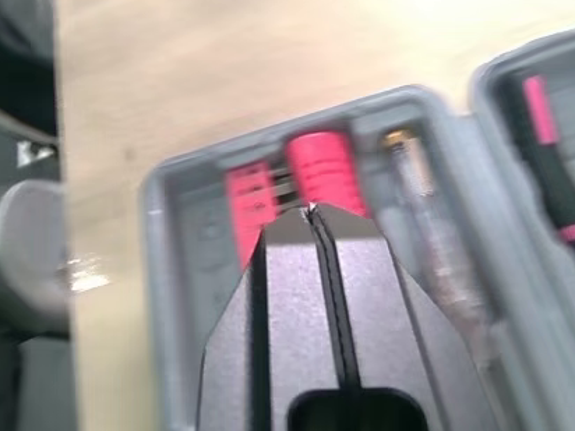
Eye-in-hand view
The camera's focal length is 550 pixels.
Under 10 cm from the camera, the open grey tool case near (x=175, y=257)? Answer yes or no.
no
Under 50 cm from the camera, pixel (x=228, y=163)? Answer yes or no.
yes
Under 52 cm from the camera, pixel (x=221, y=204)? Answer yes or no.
yes
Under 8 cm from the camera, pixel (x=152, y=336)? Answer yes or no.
no
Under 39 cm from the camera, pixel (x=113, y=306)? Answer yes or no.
yes
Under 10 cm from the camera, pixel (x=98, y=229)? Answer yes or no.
no
